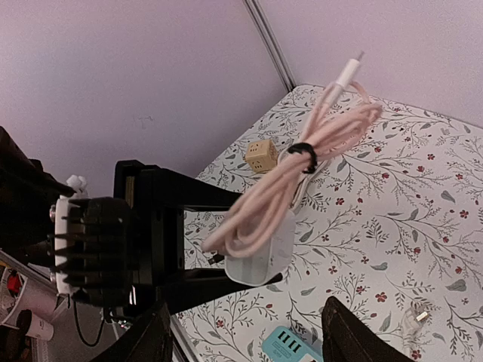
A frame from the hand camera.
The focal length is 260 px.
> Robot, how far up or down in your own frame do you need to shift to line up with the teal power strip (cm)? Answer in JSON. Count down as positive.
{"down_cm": 25.5}
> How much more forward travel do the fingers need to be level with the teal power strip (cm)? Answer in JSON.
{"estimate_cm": 11.7}
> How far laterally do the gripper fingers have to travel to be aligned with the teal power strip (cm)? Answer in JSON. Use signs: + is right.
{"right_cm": 5.6}
